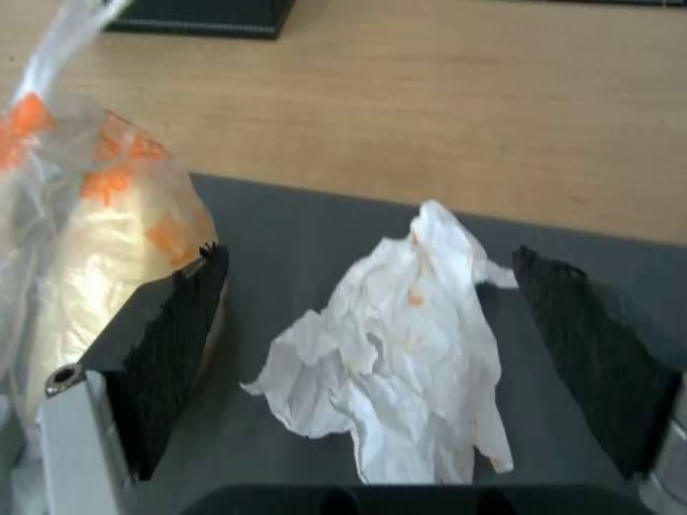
Of point (305, 303) and the tissue @ (401, 365), the one farther from the camera is point (305, 303).
The depth at point (344, 62) is 31.3 cm.
Between point (510, 370) and point (114, 439), the one lying at greater depth is point (510, 370).
